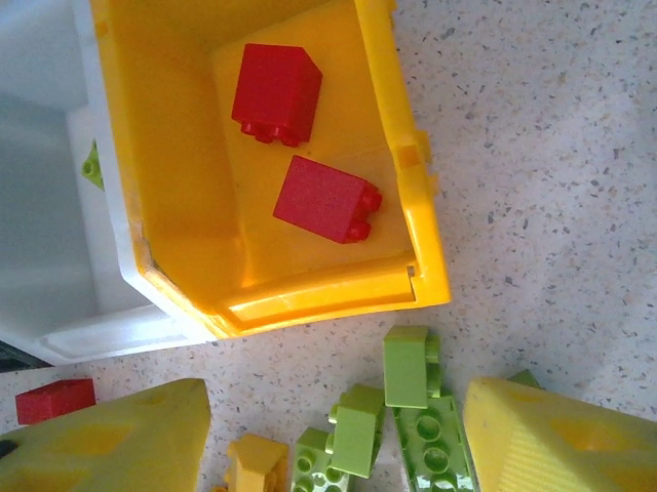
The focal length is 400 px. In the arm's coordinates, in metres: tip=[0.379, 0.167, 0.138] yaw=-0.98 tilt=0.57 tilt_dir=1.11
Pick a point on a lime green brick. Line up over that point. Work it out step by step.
Lime green brick: pixel (412, 369)
Spot straight below the gripper: (401, 327)
Error right in the image ≈ 0.006 m
Error up in the image ≈ -0.016 m
Image right, in the arm's axes = (cos(yaw), sin(yaw)) = (cos(-0.98), sin(-0.98)) = (0.557, -0.830)
Image up, in the arm's axes = (-sin(yaw), cos(yaw)) = (0.830, 0.557)
Move = error right * image right + error up * image up = 0.006 * (0.557, -0.830) + (-0.016) * (0.830, 0.557) = (-0.010, -0.014) m
Target = tip + move = (0.379, 0.167) + (-0.010, -0.014) = (0.369, 0.153) m
Distance to move = sqrt((-0.010)^2 + (-0.014)^2) = 0.017 m
Lined up already (within 0.02 m)? 0.017 < 0.02, so yes
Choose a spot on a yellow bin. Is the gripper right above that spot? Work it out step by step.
Yellow bin: pixel (244, 272)
Spot straight below the gripper: (401, 327)
Error right in the image ≈ -0.089 m
Error up in the image ≈ 0.027 m
Image right, in the arm's axes = (cos(yaw), sin(yaw)) = (cos(-0.98), sin(-0.98)) = (0.557, -0.830)
Image up, in the arm's axes = (-sin(yaw), cos(yaw)) = (0.830, 0.557)
Move = error right * image right + error up * image up = -0.089 * (0.557, -0.830) + 0.027 * (0.830, 0.557) = (-0.027, 0.089) m
Target = tip + move = (0.379, 0.167) + (-0.027, 0.089) = (0.352, 0.256) m
Distance to move = sqrt((-0.027)^2 + 0.089^2) = 0.093 m
Lined up (within 0.02 m)? 0.093 >= 0.02, so no
